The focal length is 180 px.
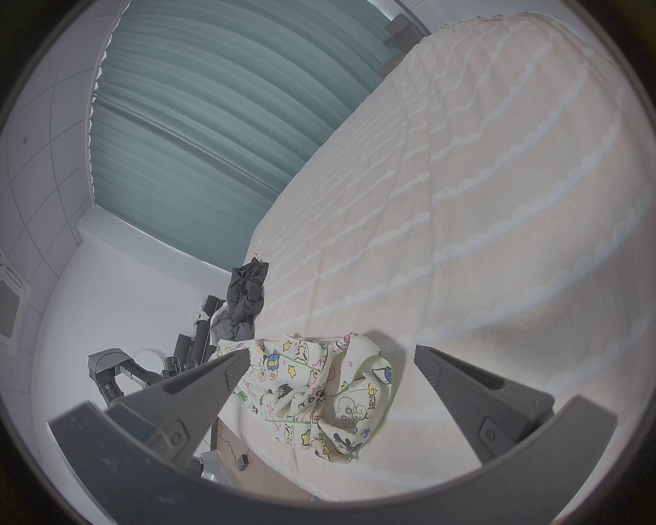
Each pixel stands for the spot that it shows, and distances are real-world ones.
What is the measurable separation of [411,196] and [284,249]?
19.23 inches

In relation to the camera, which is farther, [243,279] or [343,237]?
[243,279]

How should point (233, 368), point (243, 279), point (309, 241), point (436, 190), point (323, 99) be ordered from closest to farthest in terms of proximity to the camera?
point (233, 368), point (436, 190), point (309, 241), point (243, 279), point (323, 99)

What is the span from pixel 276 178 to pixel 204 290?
5.960ft

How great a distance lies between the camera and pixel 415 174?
265 mm

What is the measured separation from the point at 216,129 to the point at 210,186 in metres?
0.563

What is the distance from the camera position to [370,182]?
0.370 m

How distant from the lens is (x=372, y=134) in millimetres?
480

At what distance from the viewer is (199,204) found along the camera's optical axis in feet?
5.303

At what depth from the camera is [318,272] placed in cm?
38.3

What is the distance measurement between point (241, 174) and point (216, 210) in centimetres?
55.9

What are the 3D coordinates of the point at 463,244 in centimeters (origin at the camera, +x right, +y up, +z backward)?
(14.9, 1.9, -16.5)

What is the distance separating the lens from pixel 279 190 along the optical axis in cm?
159.9

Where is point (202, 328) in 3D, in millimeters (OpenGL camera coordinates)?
(-1601, -851, -1901)

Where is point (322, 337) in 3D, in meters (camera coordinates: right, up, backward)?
(-0.009, -0.127, -0.288)

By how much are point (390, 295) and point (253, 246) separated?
126.4 cm

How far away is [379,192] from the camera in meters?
0.331

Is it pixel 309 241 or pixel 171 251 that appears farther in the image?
pixel 171 251

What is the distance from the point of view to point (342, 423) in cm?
15.5

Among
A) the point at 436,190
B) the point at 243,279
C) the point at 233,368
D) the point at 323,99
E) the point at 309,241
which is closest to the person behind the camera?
the point at 233,368

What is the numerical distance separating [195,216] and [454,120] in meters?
2.321

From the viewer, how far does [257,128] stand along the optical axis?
1144mm

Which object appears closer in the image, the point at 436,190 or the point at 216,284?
the point at 436,190
